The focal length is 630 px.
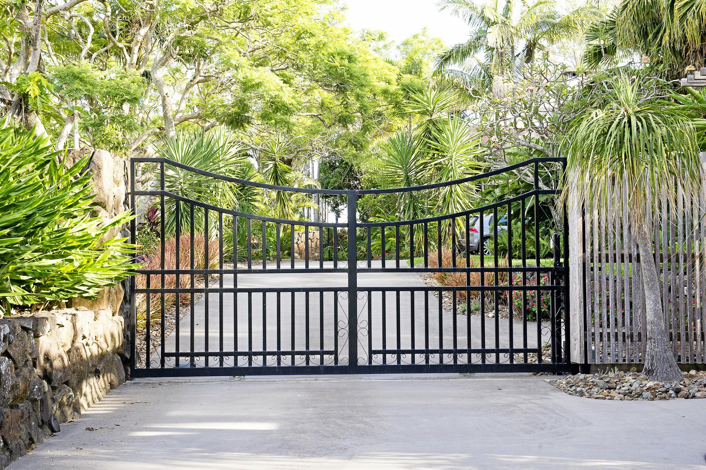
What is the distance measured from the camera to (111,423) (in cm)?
484

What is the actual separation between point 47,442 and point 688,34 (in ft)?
28.6

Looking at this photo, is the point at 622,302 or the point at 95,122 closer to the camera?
the point at 622,302

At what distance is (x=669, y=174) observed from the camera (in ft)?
17.8

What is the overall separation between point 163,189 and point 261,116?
291 inches

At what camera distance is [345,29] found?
1608cm

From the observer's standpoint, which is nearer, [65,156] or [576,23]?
[65,156]

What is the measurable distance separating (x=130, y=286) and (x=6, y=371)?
2.57m

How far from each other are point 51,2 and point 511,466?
557 inches

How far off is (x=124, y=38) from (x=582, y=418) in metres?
14.5

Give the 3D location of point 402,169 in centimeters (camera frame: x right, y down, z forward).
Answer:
(101, -134, 1280)

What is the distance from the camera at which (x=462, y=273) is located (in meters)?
11.5

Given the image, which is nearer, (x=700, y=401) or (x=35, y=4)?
(x=700, y=401)

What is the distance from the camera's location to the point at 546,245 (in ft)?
41.0

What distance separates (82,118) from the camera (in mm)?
13172

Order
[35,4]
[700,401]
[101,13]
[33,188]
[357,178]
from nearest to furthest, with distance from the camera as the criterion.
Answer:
1. [33,188]
2. [700,401]
3. [35,4]
4. [101,13]
5. [357,178]

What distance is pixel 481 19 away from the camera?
26.5 meters

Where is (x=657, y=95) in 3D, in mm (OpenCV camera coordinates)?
(4330, -1980, 8906)

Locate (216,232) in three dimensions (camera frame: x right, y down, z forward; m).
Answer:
(-2.84, -0.05, 13.02)

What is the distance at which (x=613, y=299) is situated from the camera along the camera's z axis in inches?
238

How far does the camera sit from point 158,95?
1714cm

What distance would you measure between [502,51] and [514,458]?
2425 cm

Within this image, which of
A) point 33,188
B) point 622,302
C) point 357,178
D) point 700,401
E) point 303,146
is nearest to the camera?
point 33,188
